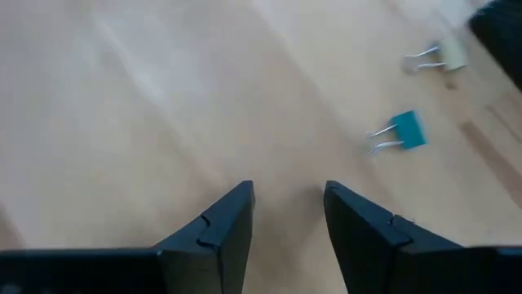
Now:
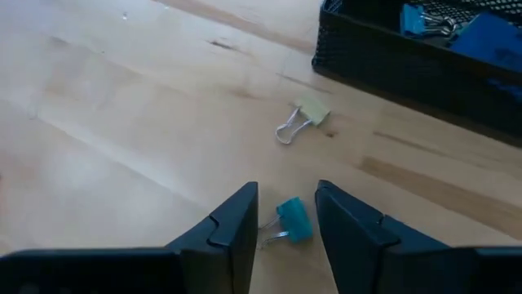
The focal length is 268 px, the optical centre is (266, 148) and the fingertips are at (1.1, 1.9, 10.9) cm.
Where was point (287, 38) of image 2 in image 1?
out of view
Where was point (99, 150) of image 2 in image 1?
out of view
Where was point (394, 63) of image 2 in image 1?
out of view
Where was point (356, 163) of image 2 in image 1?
[460, 123]
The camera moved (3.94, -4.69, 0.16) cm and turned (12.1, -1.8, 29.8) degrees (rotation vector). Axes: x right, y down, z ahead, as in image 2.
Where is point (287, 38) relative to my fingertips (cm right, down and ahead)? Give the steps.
Same point in image 1: out of view, so can't triangulate
Depth by eye ≈ 13.1 cm
Right of the camera = (x - centre x) × depth / focal length = (287 - 266) × 13.1 / 268 = 1.0 cm
Down from the camera = (y - centre y) × depth / focal length = (38 - 148) × 13.1 / 268 = -5.4 cm
Offset = (right, down, depth) - fingertips = (1.0, -5.4, 13.1) - (1.1, 1.9, 10.9) = (-0.1, -7.3, 2.2) cm
Between the fingers? no
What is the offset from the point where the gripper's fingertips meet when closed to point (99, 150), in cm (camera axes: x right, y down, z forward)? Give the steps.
Same point in image 1: out of view, so can't triangulate
Depth by eye ≈ 12.5 cm
Right of the camera = (x - centre x) × depth / focal length = (99 - 266) × 12.5 / 268 = -7.8 cm
Down from the camera = (y - centre y) × depth / focal length = (150 - 148) × 12.5 / 268 = 0.1 cm
Offset = (right, down, depth) - fingertips = (-7.8, 0.1, 12.5) - (1.1, 1.9, 10.9) = (-8.9, -1.8, 1.6) cm
Between the fingers? no
